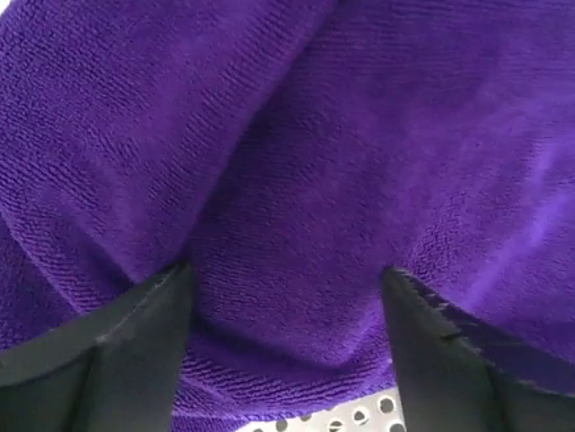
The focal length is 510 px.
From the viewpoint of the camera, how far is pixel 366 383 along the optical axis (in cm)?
16.0

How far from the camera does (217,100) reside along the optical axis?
11.6 centimetres

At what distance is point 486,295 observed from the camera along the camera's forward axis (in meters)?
0.167

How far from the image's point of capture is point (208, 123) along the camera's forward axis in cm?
11.8

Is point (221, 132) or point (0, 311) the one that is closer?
point (221, 132)

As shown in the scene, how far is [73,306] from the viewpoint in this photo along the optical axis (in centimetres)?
13.2

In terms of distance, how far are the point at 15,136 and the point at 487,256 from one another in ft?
0.453

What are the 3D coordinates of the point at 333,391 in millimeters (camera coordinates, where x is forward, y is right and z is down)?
(155, 14, 53)

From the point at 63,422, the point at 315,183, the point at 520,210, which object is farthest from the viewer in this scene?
the point at 520,210

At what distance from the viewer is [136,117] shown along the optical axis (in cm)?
11.8

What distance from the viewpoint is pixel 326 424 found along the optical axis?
197 mm

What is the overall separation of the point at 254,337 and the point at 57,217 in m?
0.063

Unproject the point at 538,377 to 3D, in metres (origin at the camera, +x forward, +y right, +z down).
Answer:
(0.074, 0.037, 0.023)

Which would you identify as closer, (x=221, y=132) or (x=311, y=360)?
(x=221, y=132)

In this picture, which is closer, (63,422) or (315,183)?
(63,422)

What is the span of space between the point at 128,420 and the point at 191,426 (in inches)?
2.91

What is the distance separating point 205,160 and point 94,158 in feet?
0.086

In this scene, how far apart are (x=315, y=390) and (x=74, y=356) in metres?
0.090

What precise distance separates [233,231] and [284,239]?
0.046ft

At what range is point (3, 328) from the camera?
13.9 centimetres

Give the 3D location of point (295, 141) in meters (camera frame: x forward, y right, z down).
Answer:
(0.131, 0.002, -0.019)

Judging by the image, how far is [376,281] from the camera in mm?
150

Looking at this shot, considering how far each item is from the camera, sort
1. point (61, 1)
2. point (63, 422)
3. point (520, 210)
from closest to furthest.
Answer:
point (63, 422), point (61, 1), point (520, 210)
